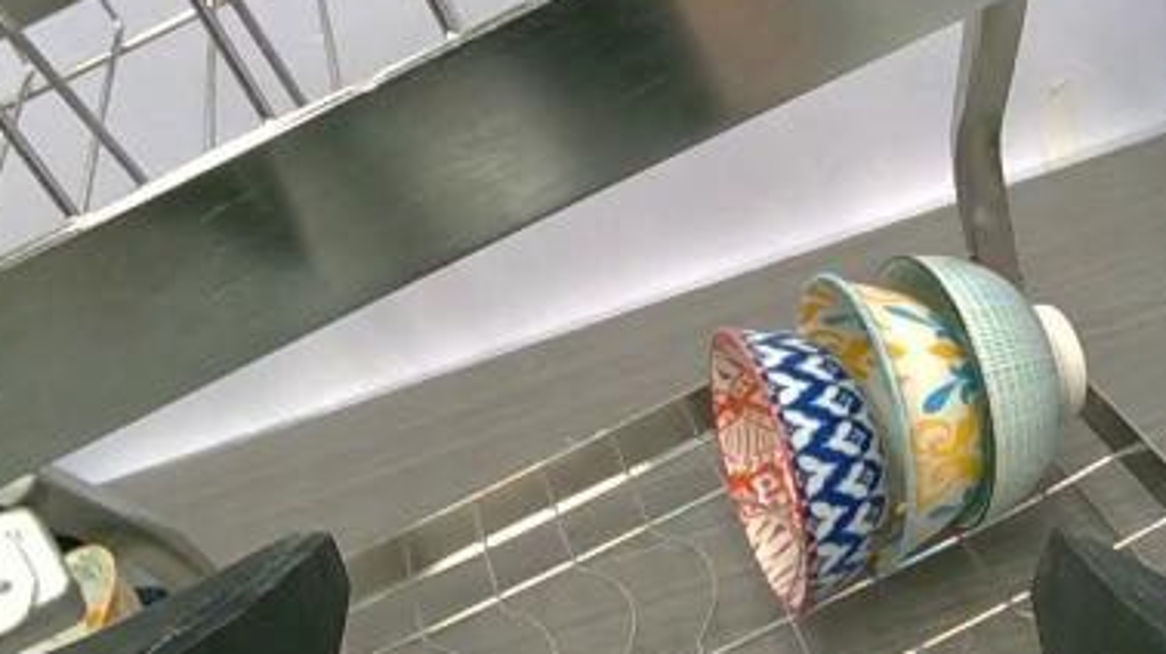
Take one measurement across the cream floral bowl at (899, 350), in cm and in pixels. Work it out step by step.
True size ~ 9.5 cm
Edge pixels: (867, 286), (946, 530)
Size in the image = sqrt((946 - 867)**2 + (530 - 286)**2) = 256 px
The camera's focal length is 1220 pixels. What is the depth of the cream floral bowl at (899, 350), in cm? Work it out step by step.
Depth = focal length * true size / size in the image = 1220 * 9.5 / 256 = 45.3 cm
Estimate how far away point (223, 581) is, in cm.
12.5
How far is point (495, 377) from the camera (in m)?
0.745
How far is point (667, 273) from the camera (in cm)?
76.9
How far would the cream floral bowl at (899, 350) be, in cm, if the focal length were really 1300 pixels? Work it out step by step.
Depth = focal length * true size / size in the image = 1300 * 9.5 / 256 = 48.2 cm
